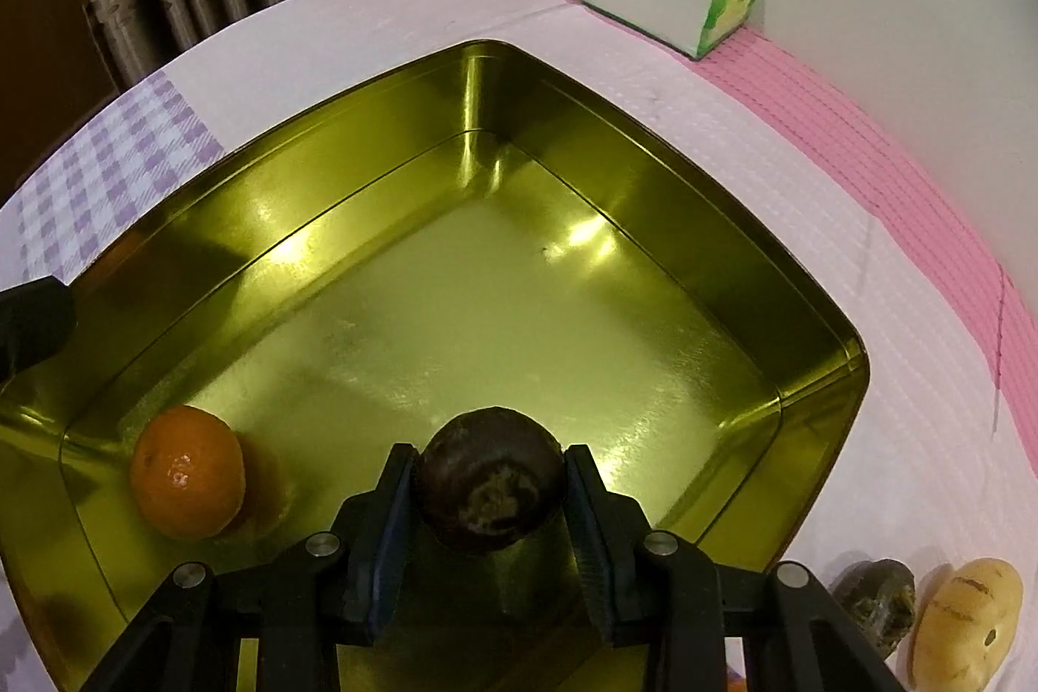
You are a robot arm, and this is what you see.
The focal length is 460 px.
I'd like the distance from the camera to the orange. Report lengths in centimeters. 9.5 cm
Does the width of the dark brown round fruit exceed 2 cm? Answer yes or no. Yes
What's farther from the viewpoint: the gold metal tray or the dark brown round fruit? The gold metal tray
